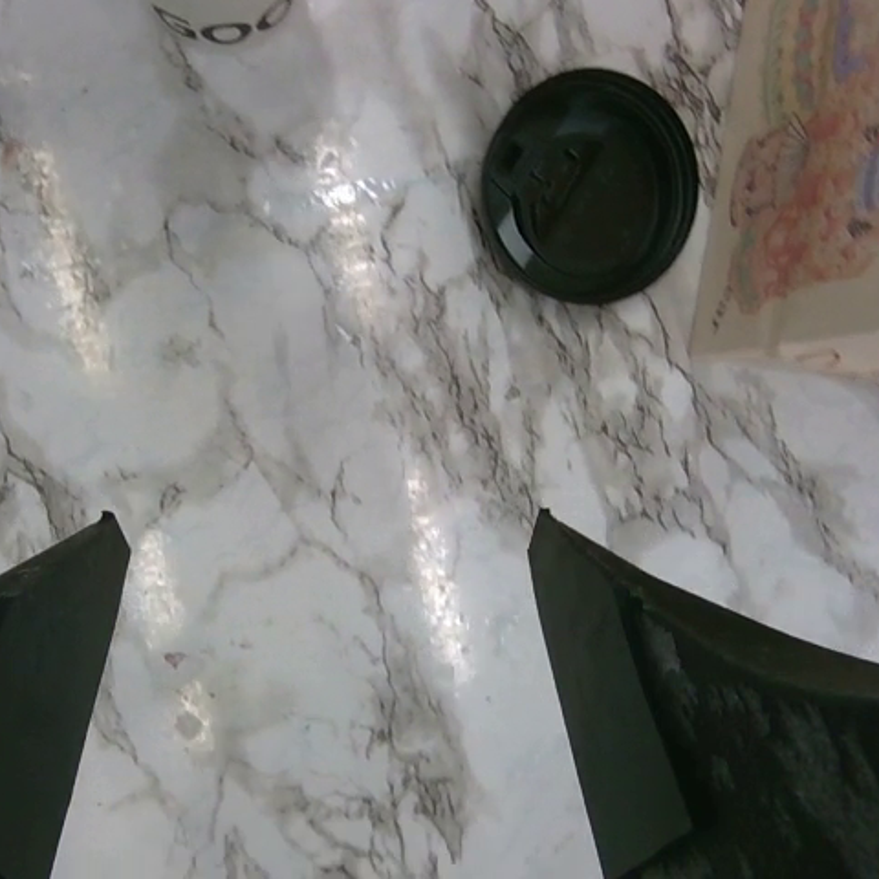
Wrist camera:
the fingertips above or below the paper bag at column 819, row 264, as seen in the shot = below
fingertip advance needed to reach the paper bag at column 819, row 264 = 11.2cm
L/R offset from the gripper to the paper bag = right 15.8cm
